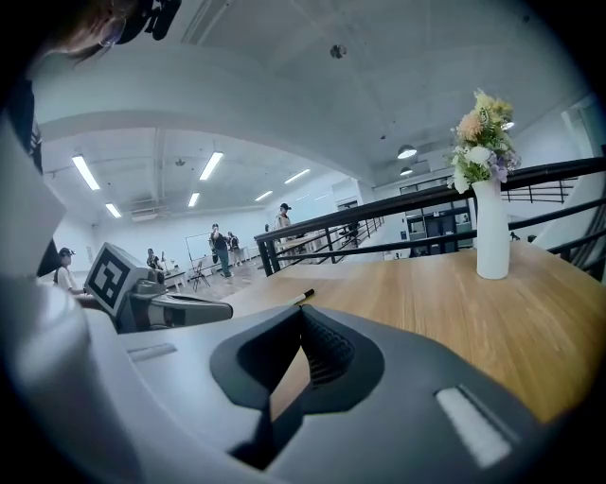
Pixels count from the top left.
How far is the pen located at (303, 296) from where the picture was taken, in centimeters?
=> That's 45.0 cm.
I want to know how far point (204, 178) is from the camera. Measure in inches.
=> Somewhere near 118.8 in.
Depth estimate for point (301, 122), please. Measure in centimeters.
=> 199.0 cm or so.
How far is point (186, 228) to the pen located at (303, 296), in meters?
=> They're about 6.079 m apart.
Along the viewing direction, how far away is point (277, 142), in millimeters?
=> That's 1708 mm.
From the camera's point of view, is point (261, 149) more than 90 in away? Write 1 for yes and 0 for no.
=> 1
